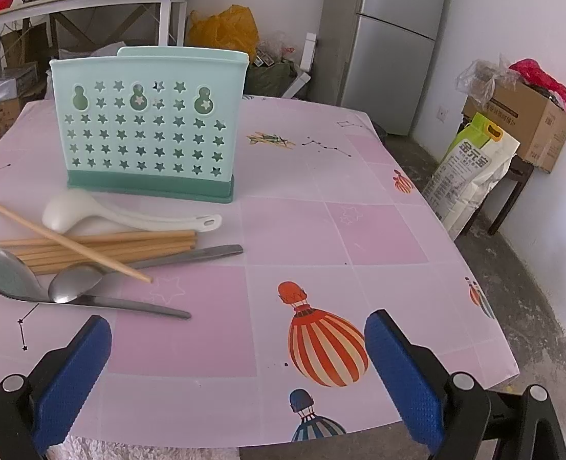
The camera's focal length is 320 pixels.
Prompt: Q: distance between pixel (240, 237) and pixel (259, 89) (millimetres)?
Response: About 1779 mm apart.

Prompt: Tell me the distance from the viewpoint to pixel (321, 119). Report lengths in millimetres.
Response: Around 559 mm.

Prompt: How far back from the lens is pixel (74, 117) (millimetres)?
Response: 234 mm or so.

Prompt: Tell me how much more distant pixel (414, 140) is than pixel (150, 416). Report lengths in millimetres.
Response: I'd say 1906 mm.

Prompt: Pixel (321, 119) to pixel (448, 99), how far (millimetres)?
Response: I'd say 1611 mm.

